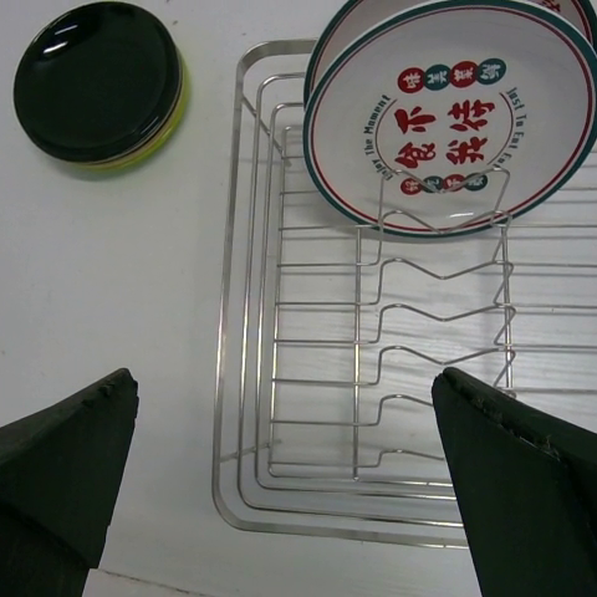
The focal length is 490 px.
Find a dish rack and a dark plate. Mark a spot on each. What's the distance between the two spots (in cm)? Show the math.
Dish rack: pixel (555, 304), depth ≈ 36.7 cm
Dark plate: pixel (100, 74), depth ≈ 42.5 cm
Gap in the image plane ≈ 41.8 cm
Depth gap = 42.5 - 36.7 = 5.8 cm
Total distance = √(gap in the image plane² + depth gap²) = √(41.8² + 5.8²) = 42.2 cm
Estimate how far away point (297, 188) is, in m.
0.411
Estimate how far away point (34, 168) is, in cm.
45.1
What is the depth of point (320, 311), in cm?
39.1
